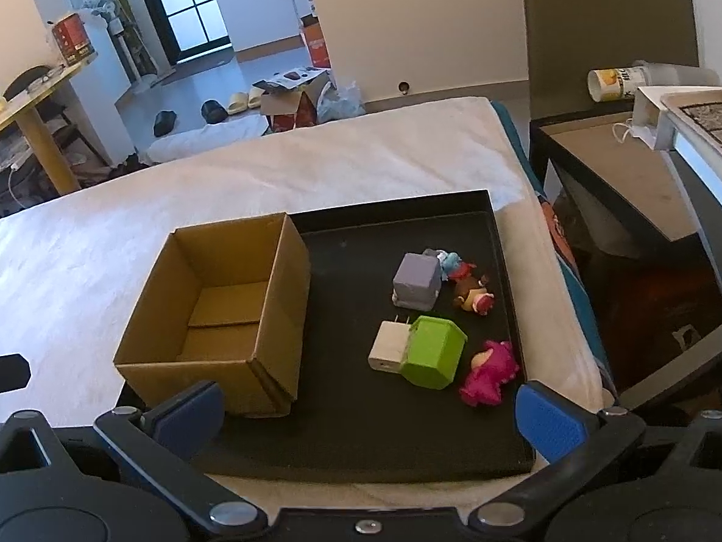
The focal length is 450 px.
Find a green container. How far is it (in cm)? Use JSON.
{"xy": [435, 349], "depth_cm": 37.0}
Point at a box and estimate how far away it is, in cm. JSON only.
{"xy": [222, 302], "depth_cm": 51.6}
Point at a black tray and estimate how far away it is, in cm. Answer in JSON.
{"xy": [357, 423], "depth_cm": 38.5}
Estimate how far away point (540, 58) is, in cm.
70.8
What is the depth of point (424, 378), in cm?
37.8
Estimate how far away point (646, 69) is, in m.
0.644
